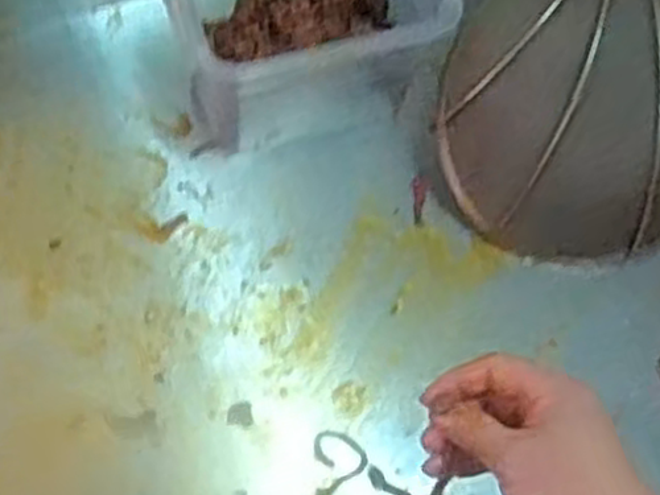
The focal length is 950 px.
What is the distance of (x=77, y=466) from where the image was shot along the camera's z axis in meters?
0.741

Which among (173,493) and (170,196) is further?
(170,196)

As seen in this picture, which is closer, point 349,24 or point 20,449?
point 20,449

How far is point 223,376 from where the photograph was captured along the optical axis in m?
0.792

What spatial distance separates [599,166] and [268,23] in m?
0.301

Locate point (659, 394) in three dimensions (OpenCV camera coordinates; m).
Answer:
(0.277, 0.127, 0.830)

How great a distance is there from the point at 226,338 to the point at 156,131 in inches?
8.28

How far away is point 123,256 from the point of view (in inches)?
32.44

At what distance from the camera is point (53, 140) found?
0.849m

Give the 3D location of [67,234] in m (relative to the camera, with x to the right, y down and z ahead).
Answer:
(-0.231, -0.011, 0.820)

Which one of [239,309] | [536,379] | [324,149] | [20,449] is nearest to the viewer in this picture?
[536,379]

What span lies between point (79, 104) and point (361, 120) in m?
0.262

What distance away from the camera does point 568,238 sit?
856 millimetres

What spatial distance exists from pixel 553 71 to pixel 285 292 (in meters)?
0.282

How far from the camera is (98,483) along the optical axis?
73.7 cm

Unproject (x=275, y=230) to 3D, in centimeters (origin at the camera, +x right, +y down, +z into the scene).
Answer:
(-5.2, -1.4, 86.9)

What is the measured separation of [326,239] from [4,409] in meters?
0.322

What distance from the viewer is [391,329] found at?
0.835 m

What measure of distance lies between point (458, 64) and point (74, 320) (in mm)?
394

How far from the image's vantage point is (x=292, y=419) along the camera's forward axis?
0.786 metres

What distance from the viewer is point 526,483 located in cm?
46.8

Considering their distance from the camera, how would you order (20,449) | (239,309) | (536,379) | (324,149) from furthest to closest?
(324,149), (239,309), (20,449), (536,379)
